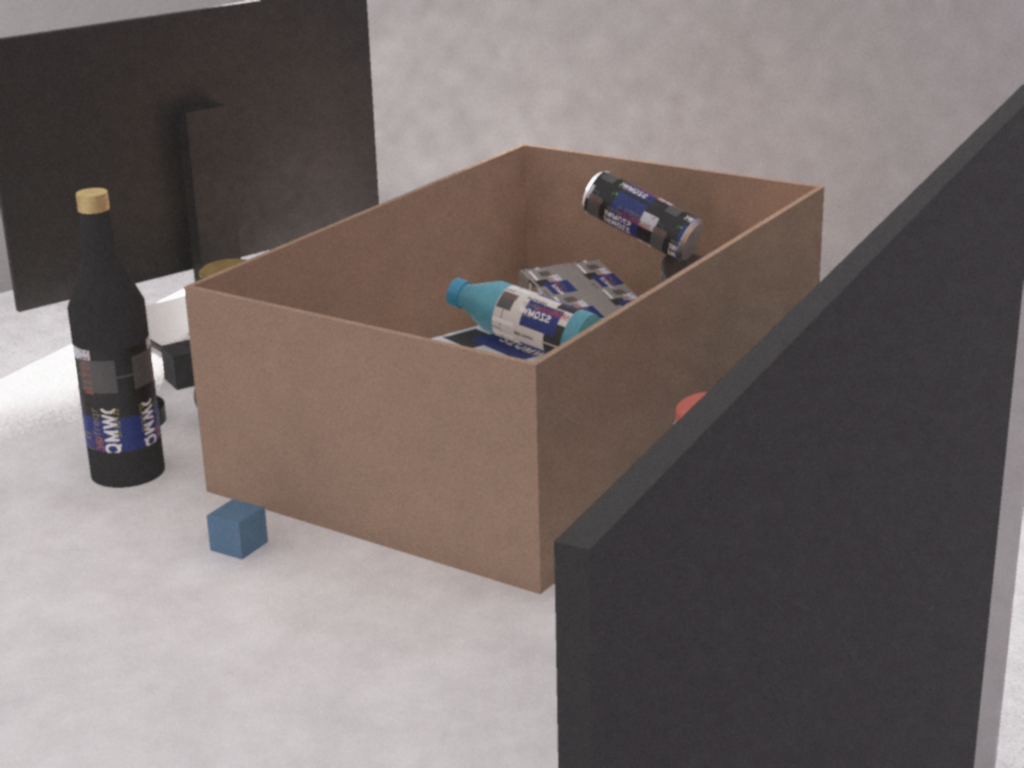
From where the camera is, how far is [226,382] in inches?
62.42

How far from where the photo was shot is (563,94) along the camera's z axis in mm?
2293

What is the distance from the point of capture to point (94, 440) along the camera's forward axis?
5.436 ft

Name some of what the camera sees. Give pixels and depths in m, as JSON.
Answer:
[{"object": "monitor", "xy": [183, 140], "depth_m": 1.993}]

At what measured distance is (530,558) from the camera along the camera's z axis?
1445mm

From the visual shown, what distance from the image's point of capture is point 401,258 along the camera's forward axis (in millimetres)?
1852

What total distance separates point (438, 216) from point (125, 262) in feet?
1.332

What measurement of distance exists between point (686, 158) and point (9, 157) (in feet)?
2.929

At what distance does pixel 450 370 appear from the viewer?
4.663 feet

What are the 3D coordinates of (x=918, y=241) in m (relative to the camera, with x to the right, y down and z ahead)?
(0.333, -0.117, 1.342)

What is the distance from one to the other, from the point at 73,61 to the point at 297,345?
59.0cm

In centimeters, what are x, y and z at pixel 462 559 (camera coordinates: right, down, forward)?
(-4.5, 16.0, 149.2)

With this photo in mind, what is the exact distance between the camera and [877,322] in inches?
49.81

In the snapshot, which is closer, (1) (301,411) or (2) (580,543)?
(2) (580,543)

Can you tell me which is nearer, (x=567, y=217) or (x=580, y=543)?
(x=580, y=543)

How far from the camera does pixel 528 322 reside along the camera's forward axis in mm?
1651

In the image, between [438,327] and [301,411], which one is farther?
[438,327]

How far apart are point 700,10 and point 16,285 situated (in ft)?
3.080
